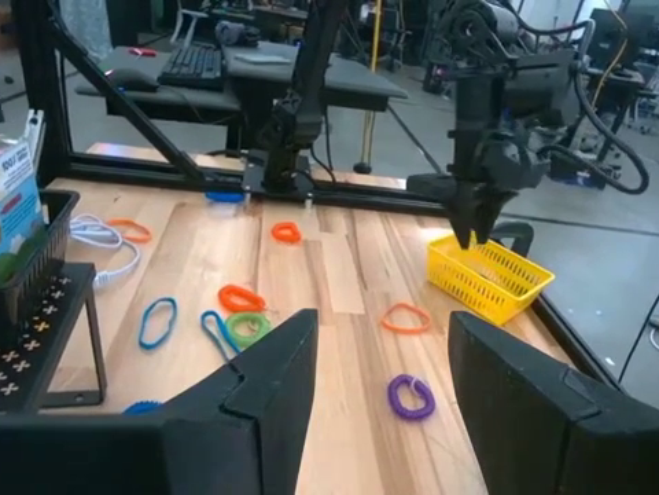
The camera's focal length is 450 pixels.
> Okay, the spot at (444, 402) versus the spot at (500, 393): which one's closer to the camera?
The spot at (500, 393).
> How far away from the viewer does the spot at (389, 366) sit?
478 mm.
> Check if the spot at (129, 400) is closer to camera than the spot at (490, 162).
Yes.
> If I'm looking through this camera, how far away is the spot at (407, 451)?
389 mm.
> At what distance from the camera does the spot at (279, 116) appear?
727 mm.
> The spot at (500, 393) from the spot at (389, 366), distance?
416 mm.
